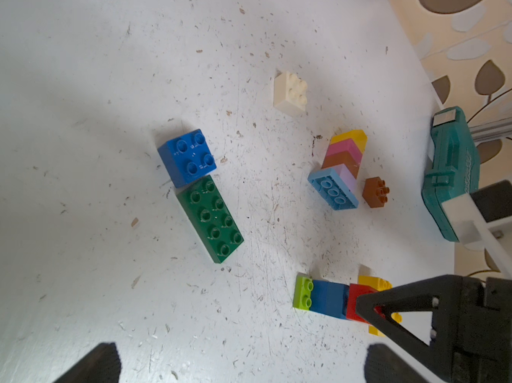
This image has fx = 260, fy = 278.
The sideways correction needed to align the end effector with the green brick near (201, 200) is 1.3 in to the left.
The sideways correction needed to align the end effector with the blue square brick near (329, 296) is 3.5 in to the right.
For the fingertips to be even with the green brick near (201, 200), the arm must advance 4.9 in.
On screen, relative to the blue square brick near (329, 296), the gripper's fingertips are lower.
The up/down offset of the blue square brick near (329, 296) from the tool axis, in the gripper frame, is 4.1 in down.
